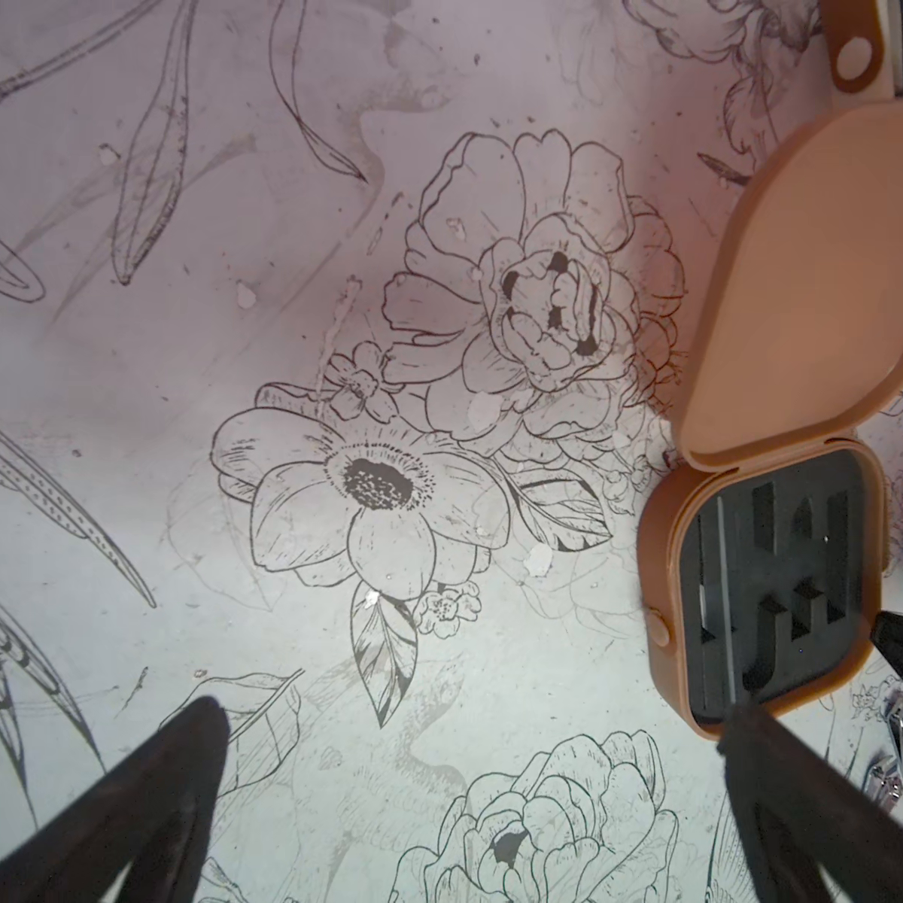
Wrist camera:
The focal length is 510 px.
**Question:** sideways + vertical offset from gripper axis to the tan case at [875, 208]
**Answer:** Right 116mm; up 79mm

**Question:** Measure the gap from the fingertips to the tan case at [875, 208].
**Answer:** Around 171mm

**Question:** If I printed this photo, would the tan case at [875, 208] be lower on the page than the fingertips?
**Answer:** No

